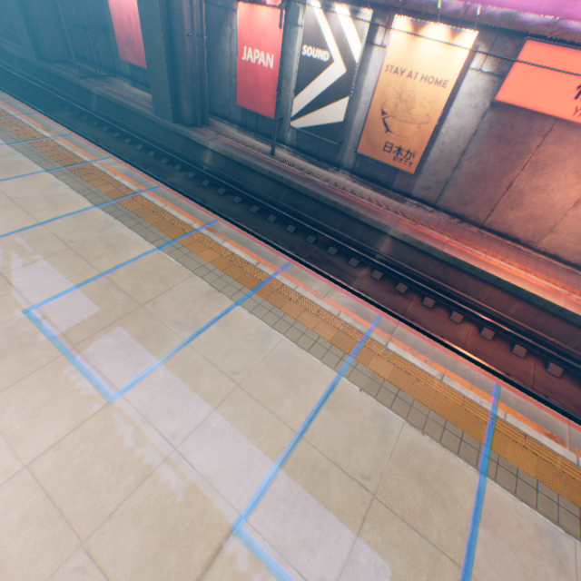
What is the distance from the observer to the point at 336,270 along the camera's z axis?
10.8 metres

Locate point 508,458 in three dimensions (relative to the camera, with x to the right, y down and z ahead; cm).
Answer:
(419, 323, 557)

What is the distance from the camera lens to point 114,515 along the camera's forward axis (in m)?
4.13

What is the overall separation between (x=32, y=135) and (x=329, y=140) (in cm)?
1249

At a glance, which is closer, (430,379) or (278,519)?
(278,519)

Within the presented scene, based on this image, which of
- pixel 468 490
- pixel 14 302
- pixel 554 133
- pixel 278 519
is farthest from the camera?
pixel 554 133

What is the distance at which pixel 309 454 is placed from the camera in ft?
16.6

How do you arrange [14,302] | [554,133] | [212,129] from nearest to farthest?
1. [14,302]
2. [554,133]
3. [212,129]

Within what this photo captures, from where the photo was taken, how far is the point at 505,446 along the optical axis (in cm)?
574

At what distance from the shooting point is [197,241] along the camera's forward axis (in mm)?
8781

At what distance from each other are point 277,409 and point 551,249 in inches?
474

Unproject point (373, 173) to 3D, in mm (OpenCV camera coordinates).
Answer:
(3820, -5365, 13359)

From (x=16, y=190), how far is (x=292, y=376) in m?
10.5

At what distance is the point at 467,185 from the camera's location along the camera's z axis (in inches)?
451

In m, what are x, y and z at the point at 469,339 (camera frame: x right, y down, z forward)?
(5.79, 1.57, 9.38)

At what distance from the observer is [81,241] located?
8.00 meters

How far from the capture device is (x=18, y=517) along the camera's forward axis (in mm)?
3961

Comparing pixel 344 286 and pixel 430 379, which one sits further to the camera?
pixel 344 286

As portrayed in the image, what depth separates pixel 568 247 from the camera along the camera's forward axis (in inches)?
418

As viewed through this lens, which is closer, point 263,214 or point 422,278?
point 422,278

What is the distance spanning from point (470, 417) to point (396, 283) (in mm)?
5554

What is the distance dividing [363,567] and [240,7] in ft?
60.0

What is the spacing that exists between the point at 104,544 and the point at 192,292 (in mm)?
4764
